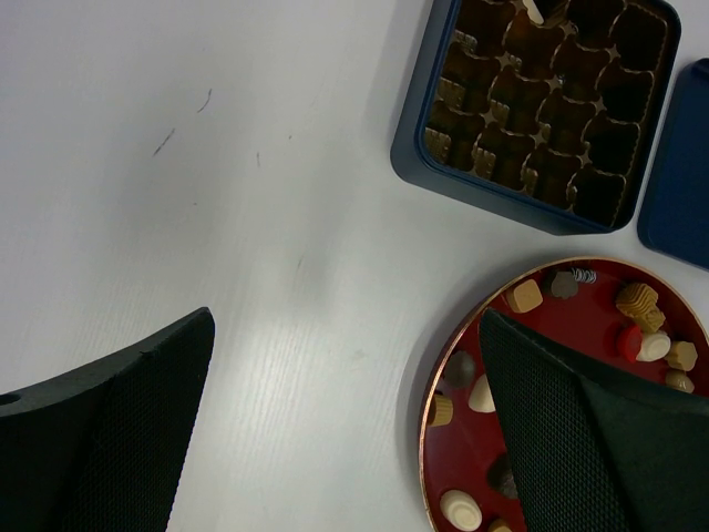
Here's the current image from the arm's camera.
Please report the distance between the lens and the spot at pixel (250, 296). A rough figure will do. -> 32 cm.
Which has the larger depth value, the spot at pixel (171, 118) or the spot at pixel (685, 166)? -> The spot at pixel (685, 166).
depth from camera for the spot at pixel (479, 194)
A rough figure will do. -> 32 cm.
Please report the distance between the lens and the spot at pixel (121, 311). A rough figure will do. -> 30 cm.
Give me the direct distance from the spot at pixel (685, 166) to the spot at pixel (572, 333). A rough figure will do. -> 20 cm.
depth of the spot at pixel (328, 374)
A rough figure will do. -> 34 cm.
